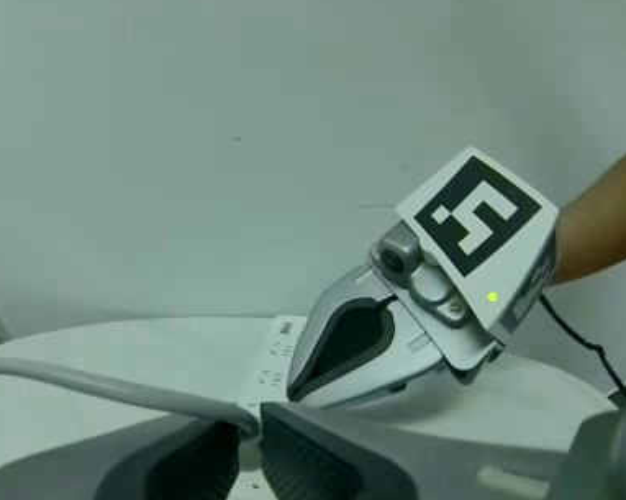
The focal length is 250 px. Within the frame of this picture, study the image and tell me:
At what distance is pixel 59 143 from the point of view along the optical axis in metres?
0.218

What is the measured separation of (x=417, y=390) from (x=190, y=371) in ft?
0.879

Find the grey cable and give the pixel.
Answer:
(33,371)

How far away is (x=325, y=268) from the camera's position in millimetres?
356

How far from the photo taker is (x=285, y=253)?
0.339 m

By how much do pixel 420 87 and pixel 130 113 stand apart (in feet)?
1.135

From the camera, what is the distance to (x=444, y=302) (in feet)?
0.451

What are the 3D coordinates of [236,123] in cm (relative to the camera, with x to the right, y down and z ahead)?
(-8.1, -14.8, 26.3)

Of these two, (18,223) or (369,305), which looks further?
(18,223)

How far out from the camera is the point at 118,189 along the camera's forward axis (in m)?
0.264

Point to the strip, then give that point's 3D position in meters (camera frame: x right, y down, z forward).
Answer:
(281, 343), at (-0.034, 0.109, 0.276)

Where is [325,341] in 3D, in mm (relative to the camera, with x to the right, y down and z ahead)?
(11, 68, 181)

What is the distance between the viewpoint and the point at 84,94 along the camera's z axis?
205mm

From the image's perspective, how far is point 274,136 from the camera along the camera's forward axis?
0.277m

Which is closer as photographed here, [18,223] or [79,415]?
[79,415]

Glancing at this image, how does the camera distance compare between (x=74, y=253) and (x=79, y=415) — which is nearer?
(x=79, y=415)

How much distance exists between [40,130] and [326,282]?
19.00 inches

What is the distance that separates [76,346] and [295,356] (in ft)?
1.210

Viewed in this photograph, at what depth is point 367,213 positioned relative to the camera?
33.1 centimetres
